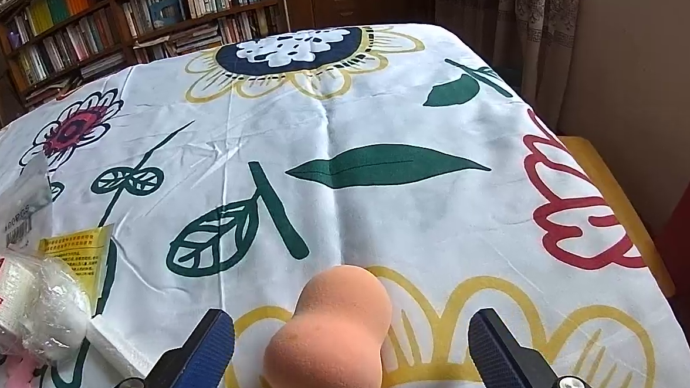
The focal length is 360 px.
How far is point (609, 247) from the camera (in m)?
0.15
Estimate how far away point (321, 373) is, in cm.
9.5
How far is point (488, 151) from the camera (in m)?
0.21
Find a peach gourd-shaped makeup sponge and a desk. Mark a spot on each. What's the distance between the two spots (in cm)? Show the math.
Peach gourd-shaped makeup sponge: pixel (331, 348), depth ≈ 9.7 cm
Desk: pixel (352, 131), depth ≈ 22.8 cm
Gap across the image ≈ 9.2 cm
Depth gap = 22.8 - 9.7 = 13.1 cm
Distance = √(gap across the image² + depth gap²) = √(9.2² + 13.1²) = 16.0 cm
